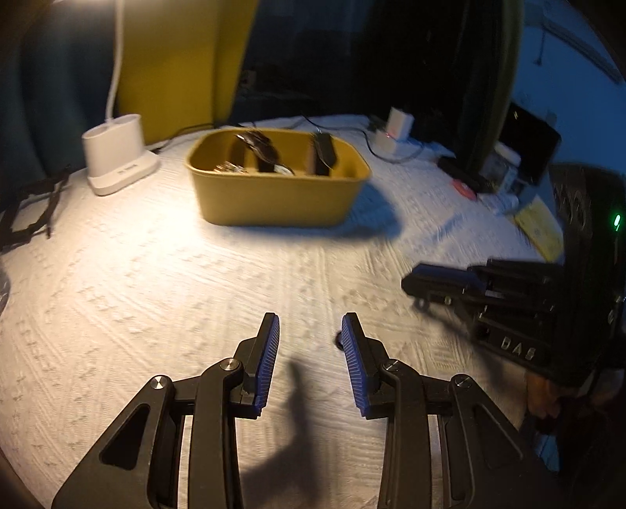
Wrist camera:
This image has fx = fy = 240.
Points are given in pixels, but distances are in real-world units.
### How far is it from the spot at x=295, y=239 over to the spot at x=323, y=334?
8.9 centimetres

### How far is it from the spot at x=361, y=336 over to the spot at x=120, y=356?
14.3 centimetres

### How far is it from the spot at x=309, y=424 over to the spot at x=331, y=158?
19.2 centimetres

